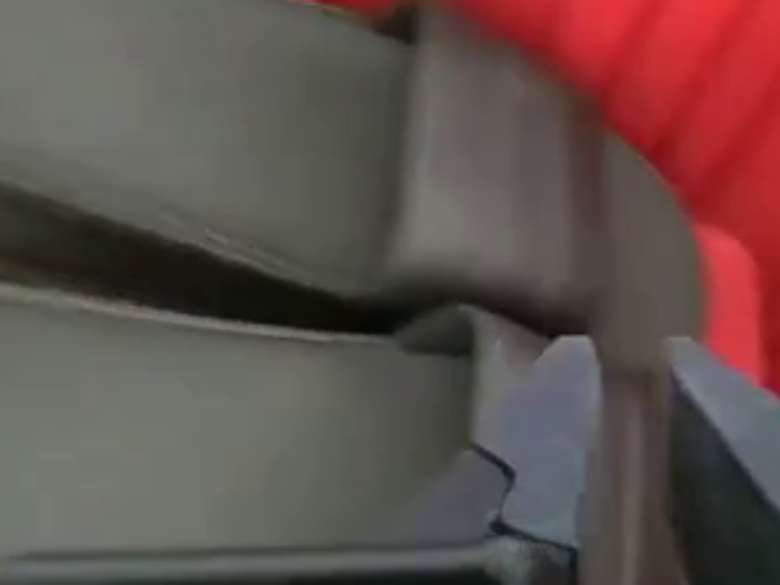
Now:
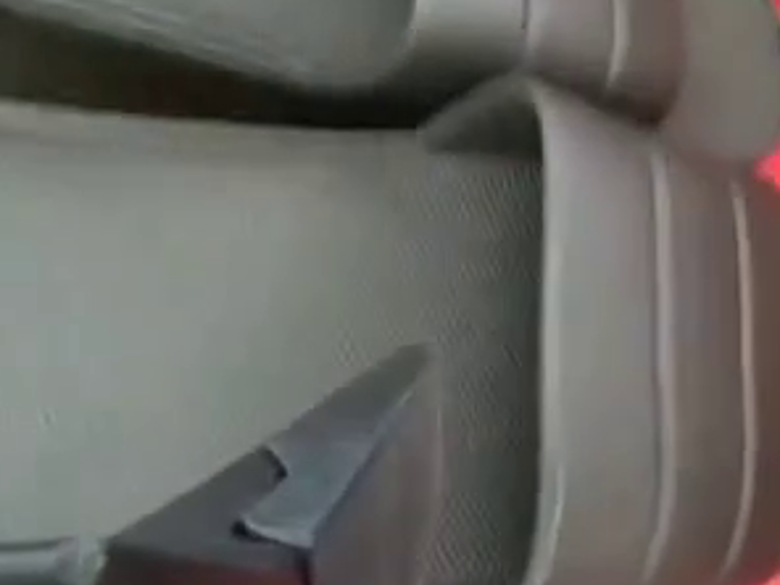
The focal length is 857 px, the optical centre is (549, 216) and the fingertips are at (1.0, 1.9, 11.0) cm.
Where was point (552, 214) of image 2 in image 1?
[479, 411]
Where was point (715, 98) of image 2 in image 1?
[641, 312]
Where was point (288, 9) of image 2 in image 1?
[304, 235]
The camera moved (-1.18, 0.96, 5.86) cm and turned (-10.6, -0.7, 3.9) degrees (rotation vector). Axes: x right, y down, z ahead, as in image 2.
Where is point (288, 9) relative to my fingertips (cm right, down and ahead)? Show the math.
In image 1: (304, 235)
Lens distortion: small
With the camera's turn undone = (304, 235) rotated by (10.6, 0.7, -3.9) degrees = (309, 92)
Shift in y = 92 - 9 = 83 px
Pixels from centre = 92 - 216 = -124 px
Depth = (focal length * move down - pixels from centre * move ahead) / shift = (857 * 0.96 - (-124) * 5.86) / 83 = (822.72 - (-726.64)) / 83 = 1549.36 / 83 = 18.7 cm
Right of the camera = (x - centre x) * depth / focal length = (288 - 549) * 18.7 / 857 = -5.7 cm
Down from the camera = (y - centre y) * depth / focal length = (9 - 216) * 18.7 / 857 = -4.5 cm
Offset = (right, down, depth) - fingertips = (-5.7, -4.5, 18.7) - (1.0, 1.9, 11.0) = (-6.7, -6.4, 7.7) cm
Is that point where the fingertips would close? no
